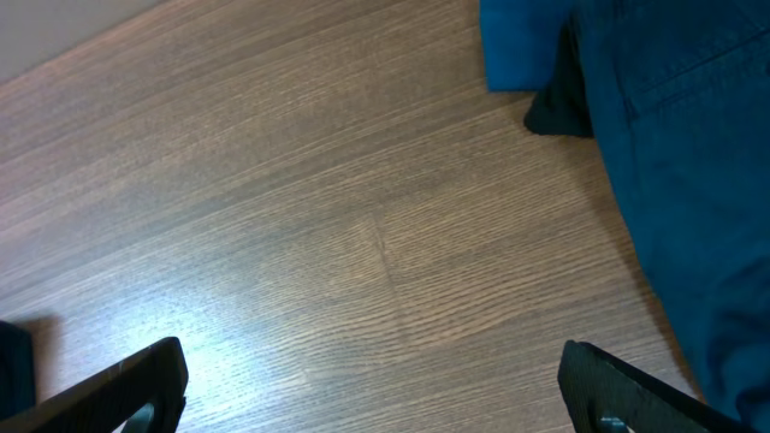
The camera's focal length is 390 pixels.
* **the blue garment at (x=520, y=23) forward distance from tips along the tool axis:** 241 mm.
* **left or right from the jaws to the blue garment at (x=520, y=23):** Right.
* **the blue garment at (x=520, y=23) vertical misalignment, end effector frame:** 81 mm up.
